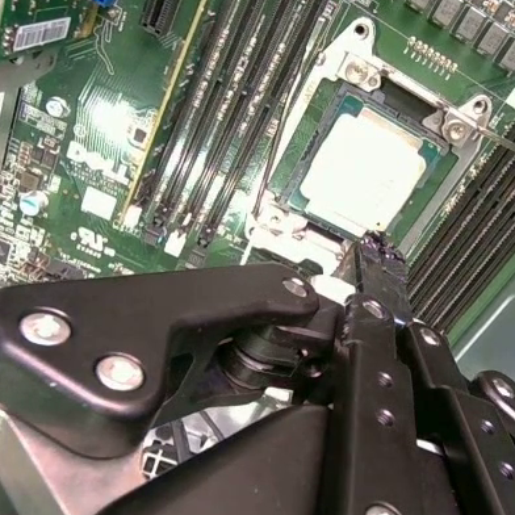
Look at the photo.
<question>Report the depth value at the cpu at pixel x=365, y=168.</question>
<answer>Around 8.4 inches.</answer>
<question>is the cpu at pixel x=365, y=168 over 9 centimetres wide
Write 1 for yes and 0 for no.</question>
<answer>0</answer>
